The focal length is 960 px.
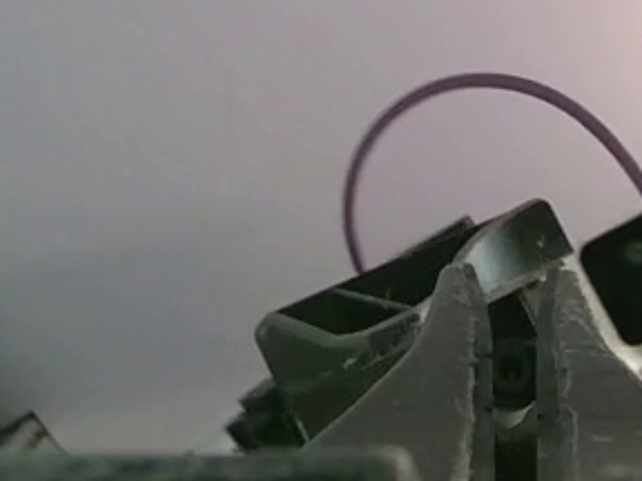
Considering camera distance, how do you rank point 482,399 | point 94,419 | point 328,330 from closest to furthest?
1. point 482,399
2. point 328,330
3. point 94,419

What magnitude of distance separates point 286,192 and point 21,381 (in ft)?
0.883

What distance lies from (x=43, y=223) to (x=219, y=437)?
0.750 feet

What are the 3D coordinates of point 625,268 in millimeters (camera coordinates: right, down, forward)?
(107, 10, 325)

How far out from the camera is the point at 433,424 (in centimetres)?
8.6

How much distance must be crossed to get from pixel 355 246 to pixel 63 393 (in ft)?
0.895

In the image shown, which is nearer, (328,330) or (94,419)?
(328,330)

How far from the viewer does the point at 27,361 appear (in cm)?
87.9

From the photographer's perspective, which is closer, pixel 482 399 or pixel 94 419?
pixel 482 399

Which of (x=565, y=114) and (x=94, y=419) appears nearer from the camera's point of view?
(x=565, y=114)

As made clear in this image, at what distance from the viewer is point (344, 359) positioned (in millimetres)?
221

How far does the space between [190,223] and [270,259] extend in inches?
2.87

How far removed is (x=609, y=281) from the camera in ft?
1.074

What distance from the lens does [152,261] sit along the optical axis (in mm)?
862

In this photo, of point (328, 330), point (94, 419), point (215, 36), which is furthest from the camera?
point (94, 419)

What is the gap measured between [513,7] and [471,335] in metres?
0.752

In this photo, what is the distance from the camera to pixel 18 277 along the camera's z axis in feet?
2.840

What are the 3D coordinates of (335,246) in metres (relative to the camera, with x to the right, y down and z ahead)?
(0.016, 0.004, 0.857)

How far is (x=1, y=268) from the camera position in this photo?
86.4 cm

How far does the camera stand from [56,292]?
86.8 centimetres

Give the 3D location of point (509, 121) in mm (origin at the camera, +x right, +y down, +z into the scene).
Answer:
(167, -106, 836)

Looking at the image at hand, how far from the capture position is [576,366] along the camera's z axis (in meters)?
0.098
